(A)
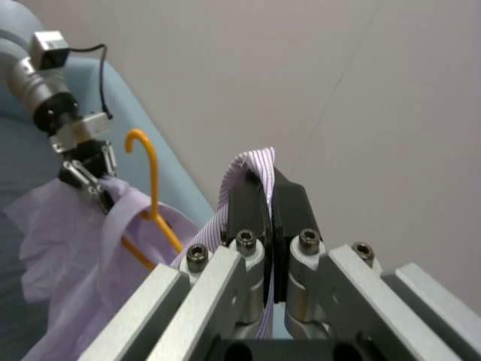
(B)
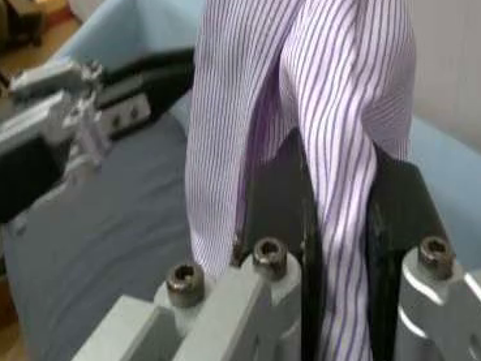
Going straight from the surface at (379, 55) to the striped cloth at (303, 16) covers 1.0 in.
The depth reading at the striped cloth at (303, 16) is 5.0 in.
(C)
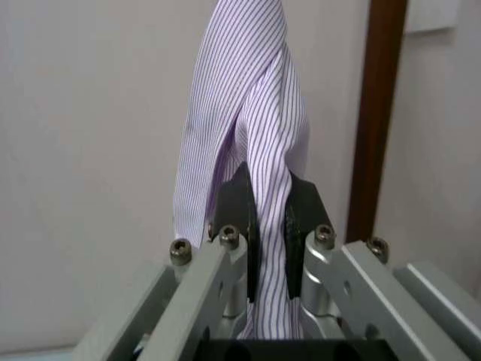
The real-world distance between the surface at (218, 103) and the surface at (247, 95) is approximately 0.7 in.
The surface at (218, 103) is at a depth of 5.4 in.
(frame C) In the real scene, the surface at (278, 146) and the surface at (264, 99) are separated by 0.8 in, point to point.
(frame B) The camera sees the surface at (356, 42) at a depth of 4.7 in.
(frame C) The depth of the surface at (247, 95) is 5.1 in.
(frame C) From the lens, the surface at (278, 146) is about 4.6 in away.
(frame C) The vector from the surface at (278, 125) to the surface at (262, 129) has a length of 0.3 in.
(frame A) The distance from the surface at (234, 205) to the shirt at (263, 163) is 1.0 in.
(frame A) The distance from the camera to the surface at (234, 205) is 4.5 in.
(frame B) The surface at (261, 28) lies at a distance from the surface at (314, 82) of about 1.1 in.
